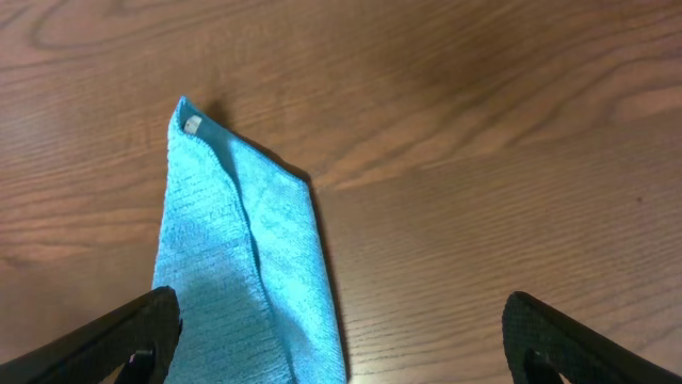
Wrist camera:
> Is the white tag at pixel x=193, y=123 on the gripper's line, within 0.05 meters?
no
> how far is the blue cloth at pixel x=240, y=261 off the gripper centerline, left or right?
It's 0.084 meters left.
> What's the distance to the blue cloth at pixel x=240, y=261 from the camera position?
About 0.294 meters from the camera.
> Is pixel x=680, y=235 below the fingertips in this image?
No.
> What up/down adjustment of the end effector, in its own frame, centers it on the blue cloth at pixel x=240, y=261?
Move 0.106 meters down.
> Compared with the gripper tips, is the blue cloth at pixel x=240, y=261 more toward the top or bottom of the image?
The blue cloth at pixel x=240, y=261 is closer to the top edge than the gripper tips.
